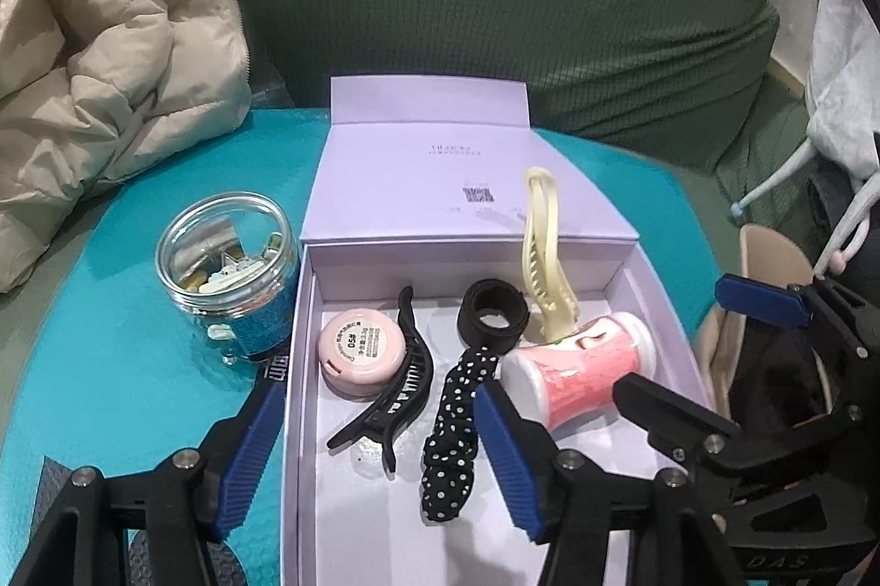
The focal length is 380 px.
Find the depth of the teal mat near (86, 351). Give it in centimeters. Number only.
21.0

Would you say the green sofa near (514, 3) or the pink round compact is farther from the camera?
green sofa

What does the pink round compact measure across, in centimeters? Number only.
4.6

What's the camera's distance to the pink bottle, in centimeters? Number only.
16.0

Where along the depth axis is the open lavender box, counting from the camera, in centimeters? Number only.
16.5

